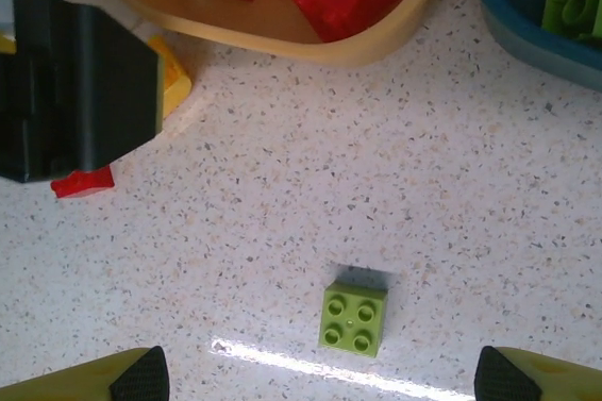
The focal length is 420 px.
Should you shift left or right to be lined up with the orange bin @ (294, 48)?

Left.

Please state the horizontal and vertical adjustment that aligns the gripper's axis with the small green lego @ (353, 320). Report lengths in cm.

1.8 centimeters to the right, then 7.5 centimeters down.

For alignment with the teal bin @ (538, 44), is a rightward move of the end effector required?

Yes.

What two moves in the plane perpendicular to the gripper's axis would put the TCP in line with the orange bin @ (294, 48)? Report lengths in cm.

1.1 centimeters to the left, then 5.8 centimeters up.

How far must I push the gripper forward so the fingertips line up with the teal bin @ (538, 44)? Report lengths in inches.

About 3.5 inches.

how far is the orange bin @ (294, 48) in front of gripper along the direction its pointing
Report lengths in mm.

About 113 millimeters.

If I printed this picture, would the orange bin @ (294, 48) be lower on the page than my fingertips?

No.

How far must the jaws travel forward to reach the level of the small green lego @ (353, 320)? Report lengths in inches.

About 4.1 inches.

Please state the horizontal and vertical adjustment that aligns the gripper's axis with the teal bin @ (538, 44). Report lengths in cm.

7.7 centimeters to the right, then 6.2 centimeters up.

